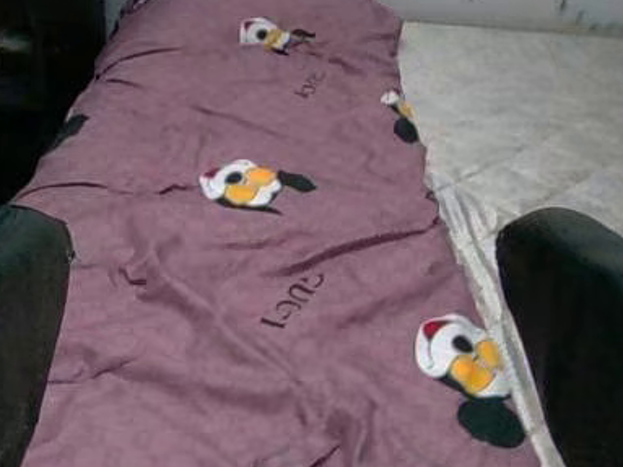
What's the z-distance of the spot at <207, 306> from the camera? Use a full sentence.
The spot at <207, 306> has a depth from the camera of 57cm.
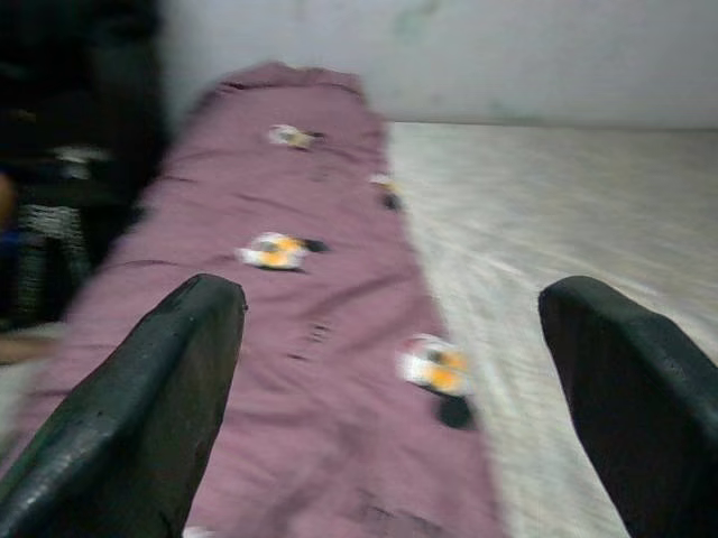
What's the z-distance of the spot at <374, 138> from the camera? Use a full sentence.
The spot at <374, 138> has a depth from the camera of 110cm.
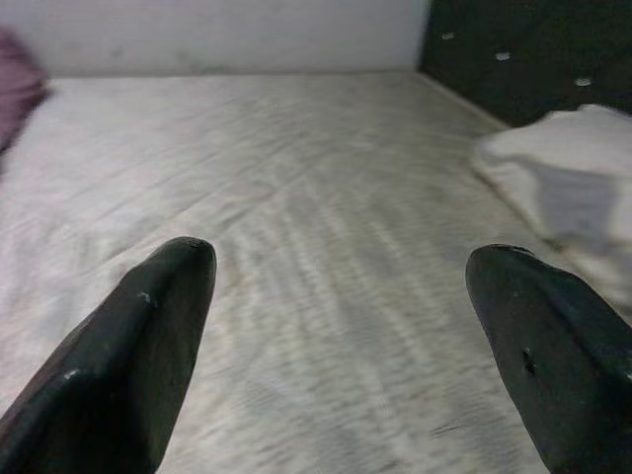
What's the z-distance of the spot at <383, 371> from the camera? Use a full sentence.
The spot at <383, 371> has a depth from the camera of 46cm.
